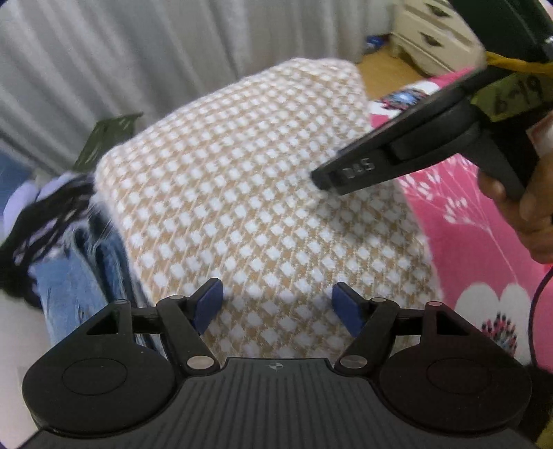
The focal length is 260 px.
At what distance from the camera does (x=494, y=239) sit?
0.289m

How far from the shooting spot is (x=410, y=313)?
0.277 ft

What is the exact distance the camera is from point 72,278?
0.579 feet

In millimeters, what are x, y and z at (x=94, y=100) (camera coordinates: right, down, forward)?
(-615, -428, 621)

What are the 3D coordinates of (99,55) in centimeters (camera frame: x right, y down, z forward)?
(-53.9, -52.1, 50.4)

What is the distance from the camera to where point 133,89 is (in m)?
0.679

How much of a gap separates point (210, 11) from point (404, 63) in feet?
3.572

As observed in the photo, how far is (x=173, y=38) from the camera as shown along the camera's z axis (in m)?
0.592

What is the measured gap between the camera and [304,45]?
2.922 feet

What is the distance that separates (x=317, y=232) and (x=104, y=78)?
861 millimetres

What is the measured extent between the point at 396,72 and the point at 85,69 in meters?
1.375

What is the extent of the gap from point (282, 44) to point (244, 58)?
171 mm

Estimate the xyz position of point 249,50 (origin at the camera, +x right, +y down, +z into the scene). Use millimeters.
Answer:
(-107, -662, 790)

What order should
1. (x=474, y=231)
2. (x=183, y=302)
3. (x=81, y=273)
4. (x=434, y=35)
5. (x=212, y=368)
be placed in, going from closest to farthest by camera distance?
(x=212, y=368), (x=183, y=302), (x=81, y=273), (x=474, y=231), (x=434, y=35)

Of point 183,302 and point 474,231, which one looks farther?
point 474,231

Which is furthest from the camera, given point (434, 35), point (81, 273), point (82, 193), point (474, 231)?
point (434, 35)

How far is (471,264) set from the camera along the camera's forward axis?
11.19 inches

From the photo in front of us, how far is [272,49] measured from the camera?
0.842 meters

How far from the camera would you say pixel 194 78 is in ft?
2.543

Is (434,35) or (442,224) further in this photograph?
(434,35)

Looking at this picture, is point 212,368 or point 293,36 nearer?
point 212,368

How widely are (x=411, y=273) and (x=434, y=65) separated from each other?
1341mm

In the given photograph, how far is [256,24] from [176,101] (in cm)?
41.1
